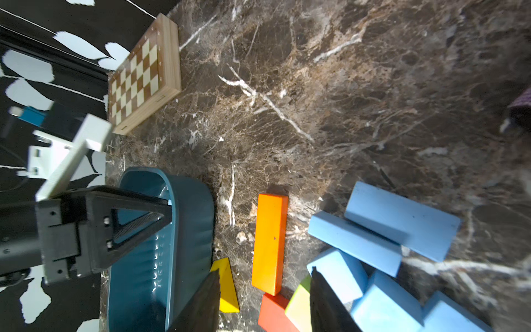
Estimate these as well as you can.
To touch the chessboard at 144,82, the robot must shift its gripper 8.3 inches left, 2.8 inches up and 11.6 inches forward.
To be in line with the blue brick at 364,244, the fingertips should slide 2.7 inches right.
